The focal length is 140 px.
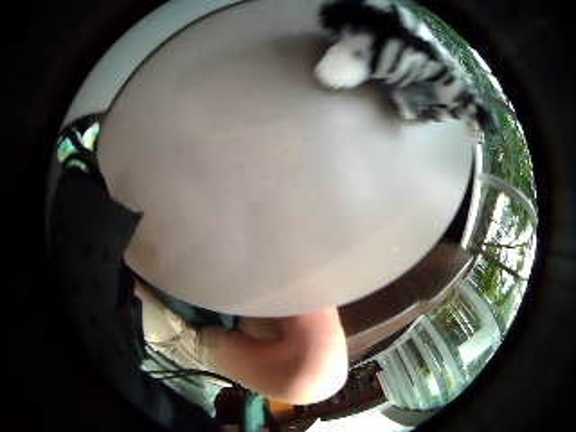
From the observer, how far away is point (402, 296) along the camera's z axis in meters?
0.440

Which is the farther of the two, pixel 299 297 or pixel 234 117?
pixel 299 297

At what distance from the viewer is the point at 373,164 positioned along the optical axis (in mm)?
123

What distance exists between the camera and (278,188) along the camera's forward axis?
0.389ft

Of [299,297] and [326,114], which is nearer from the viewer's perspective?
[326,114]

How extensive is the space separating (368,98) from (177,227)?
0.772 ft

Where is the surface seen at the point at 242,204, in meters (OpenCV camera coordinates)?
(-0.046, -0.003, 0.119)

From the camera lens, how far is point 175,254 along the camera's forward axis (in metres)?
0.127

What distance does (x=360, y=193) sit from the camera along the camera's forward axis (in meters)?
0.133

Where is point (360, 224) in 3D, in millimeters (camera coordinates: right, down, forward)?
(80, 19, 148)

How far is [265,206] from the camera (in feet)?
0.404

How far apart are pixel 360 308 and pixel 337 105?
2.318 feet

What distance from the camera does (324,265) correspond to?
16.3 cm

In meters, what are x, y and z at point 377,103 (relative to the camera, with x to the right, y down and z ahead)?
(0.084, -0.104, 0.098)

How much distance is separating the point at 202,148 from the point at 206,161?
12 mm

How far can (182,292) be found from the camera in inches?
5.92

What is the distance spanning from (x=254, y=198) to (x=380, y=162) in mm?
133

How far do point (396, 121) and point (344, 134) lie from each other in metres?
0.074

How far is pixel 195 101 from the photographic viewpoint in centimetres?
7.8

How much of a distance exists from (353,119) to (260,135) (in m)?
0.086

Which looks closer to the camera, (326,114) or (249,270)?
(326,114)
